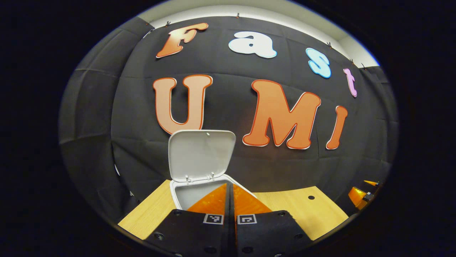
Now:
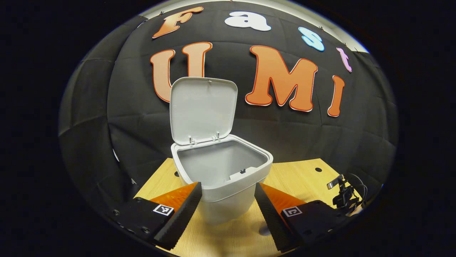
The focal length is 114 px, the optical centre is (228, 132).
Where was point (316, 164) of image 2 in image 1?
[310, 192]
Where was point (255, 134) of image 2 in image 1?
[251, 169]
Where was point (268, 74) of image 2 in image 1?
[267, 114]
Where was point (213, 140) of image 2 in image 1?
[207, 178]
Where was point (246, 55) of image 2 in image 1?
[247, 92]
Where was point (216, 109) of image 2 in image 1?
[212, 154]
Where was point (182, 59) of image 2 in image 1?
[183, 91]
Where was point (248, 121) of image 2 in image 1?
[244, 160]
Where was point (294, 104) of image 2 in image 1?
[291, 143]
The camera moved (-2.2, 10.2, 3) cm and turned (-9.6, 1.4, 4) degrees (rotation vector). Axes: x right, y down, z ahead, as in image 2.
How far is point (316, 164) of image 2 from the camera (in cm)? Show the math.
In image 1: (310, 192)
Lens distortion: too large to triangulate
Depth: about 62.0 cm
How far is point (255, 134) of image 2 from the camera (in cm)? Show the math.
In image 1: (251, 169)
Lens distortion: too large to triangulate
Depth: about 54.5 cm
